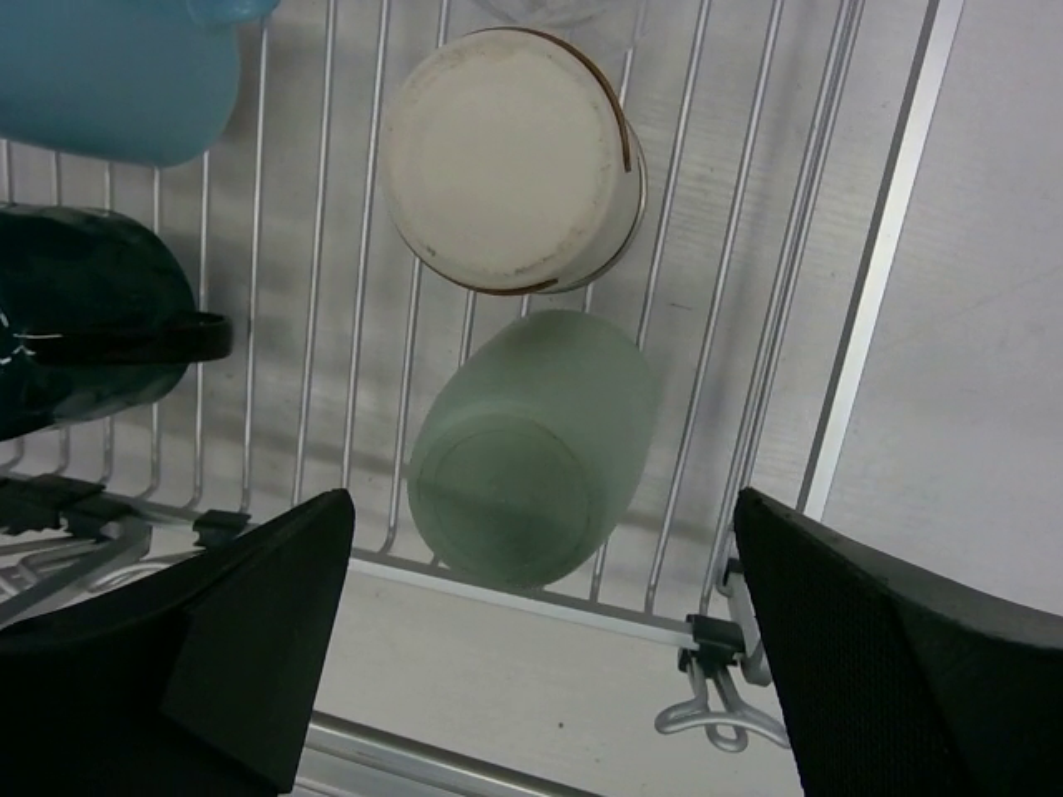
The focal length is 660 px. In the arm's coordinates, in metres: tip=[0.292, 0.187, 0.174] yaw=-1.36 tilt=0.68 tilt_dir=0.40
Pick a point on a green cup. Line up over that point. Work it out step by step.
Green cup: at (533, 444)
Where the gripper would land: (548, 467)
Offset right in the picture ≈ -0.004 m
Offset up in the picture ≈ 0.006 m
Picture right, in the arm's axes = (cos(yaw), sin(yaw)) = (cos(-1.36), sin(-1.36)) = (0.209, -0.978)
Picture up, in the arm's axes = (-sin(yaw), cos(yaw)) = (0.978, 0.209)
Move = offset right × picture right + offset up × picture up = -0.004 × (0.209, -0.978) + 0.006 × (0.978, 0.209) = (0.005, 0.005) m
Goal = tip + move = (0.292, 0.187) + (0.005, 0.005) = (0.297, 0.192) m
Length of the move = √(0.005² + 0.005²) = 0.007 m
Lined up before the move (within 0.02 m)? 0.007 < 0.02, so yes
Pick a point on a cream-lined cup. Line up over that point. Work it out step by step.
Cream-lined cup: at (515, 166)
Where the gripper would land: (548, 467)
Offset right in the picture ≈ -0.012 m
Offset up in the picture ≈ 0.074 m
Picture right, in the arm's axes = (cos(yaw), sin(yaw)) = (cos(-1.36), sin(-1.36)) = (0.209, -0.978)
Picture up, in the arm's axes = (-sin(yaw), cos(yaw)) = (0.978, 0.209)
Move = offset right × picture right + offset up × picture up = -0.012 × (0.209, -0.978) + 0.074 × (0.978, 0.209) = (0.070, 0.027) m
Goal = tip + move = (0.292, 0.187) + (0.070, 0.027) = (0.362, 0.214) m
Length of the move = √(0.070² + 0.027²) = 0.075 m
Lined up before the move (within 0.02 m)? 0.075 ≥ 0.02, so no
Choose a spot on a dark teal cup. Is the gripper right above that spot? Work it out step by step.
Dark teal cup: at (105, 331)
Where the gripper would land: (548, 467)
Offset right in the picture ≈ -0.158 m
Offset up in the picture ≈ 0.029 m
Picture right, in the arm's axes = (cos(yaw), sin(yaw)) = (cos(-1.36), sin(-1.36)) = (0.209, -0.978)
Picture up, in the arm's axes = (-sin(yaw), cos(yaw)) = (0.978, 0.209)
Move = offset right × picture right + offset up × picture up = -0.158 × (0.209, -0.978) + 0.029 × (0.978, 0.209) = (-0.005, 0.161) m
Goal = tip + move = (0.292, 0.187) + (-0.005, 0.161) = (0.287, 0.348) m
Length of the move = √((-0.005)² + 0.161²) = 0.161 m
Lined up (within 0.02 m)? 0.161 ≥ 0.02, so no
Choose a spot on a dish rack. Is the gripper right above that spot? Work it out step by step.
Dish rack: at (274, 220)
Where the gripper would land: (548, 467)
Offset right in the picture ≈ -0.155 m
Offset up in the picture ≈ 0.072 m
Picture right, in the arm's axes = (cos(yaw), sin(yaw)) = (cos(-1.36), sin(-1.36)) = (0.209, -0.978)
Picture up, in the arm's axes = (-sin(yaw), cos(yaw)) = (0.978, 0.209)
Move = offset right × picture right + offset up × picture up = -0.155 × (0.209, -0.978) + 0.072 × (0.978, 0.209) = (0.038, 0.167) m
Goal = tip + move = (0.292, 0.187) + (0.038, 0.167) = (0.330, 0.354) m
Length of the move = √(0.038² + 0.167²) = 0.171 m
Lined up (within 0.02 m)? 0.171 ≥ 0.02, so no
